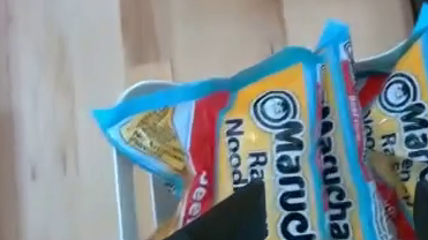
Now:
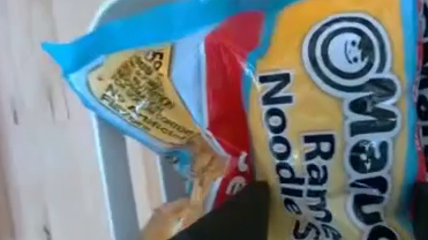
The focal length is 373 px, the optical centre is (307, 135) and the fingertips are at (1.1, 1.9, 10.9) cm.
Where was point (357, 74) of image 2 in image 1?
[280, 119]
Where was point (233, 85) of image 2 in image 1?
[208, 127]
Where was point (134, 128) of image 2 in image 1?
[148, 156]
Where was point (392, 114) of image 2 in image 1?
[301, 141]
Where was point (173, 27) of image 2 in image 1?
[174, 98]
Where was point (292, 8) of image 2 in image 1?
[246, 88]
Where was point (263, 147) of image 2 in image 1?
[225, 160]
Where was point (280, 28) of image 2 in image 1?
[239, 97]
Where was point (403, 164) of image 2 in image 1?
[308, 169]
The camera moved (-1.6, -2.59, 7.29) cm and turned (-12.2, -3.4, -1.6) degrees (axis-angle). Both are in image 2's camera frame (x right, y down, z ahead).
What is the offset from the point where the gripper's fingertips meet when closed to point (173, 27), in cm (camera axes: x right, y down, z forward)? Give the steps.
Same point in image 1: (174, 98)
Lens distortion: small, but there's too little parallax to triangulate reliably
Depth ~ 10.7 cm
Right of the camera = (x - centre x) * depth / focal length = (173 - 307) * 10.7 / 373 = -3.8 cm
Down from the camera = (y - centre y) * depth / focal length = (27 - 135) * 10.7 / 373 = -3.1 cm
From the fingertips = (right, down, depth) - fingertips = (-3.8, -3.1, 10.7) - (1.1, 1.9, 10.9) = (-4.9, -5.0, -0.2) cm
Would closing now pinch that exact spot? no
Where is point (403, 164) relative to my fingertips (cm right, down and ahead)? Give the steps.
Same point in image 1: (308, 169)
Lens distortion: small
Corrected for the turn = (308, 169) rotated by (12.2, 3.4, 1.6) degrees = (330, 90)
Shift in y = 90 - 164 = -74 px
Pixels from centre = 90 - 135 = -45 px
Depth = (focal length * move down - pixels from centre * move ahead) / shift = (373 * (-2.59) - (-45) * 7.29) / (-74) = (-966.07 - (-328.05)) / (-74) = -638.02 / (-74) = 8.6 cm
Right of the camera = (x - centre x) * depth / focal length = (403 - 307) * 8.6 / 373 = 2.2 cm
Down from the camera = (y - centre y) * depth / focal length = (164 - 135) * 8.6 / 373 = 0.7 cm
From the fingertips = (right, down, depth) - fingertips = (2.2, 0.7, 8.6) - (1.1, 1.9, 10.9) = (1.1, -1.2, -2.3) cm
Would closing now pinch that exact spot? no
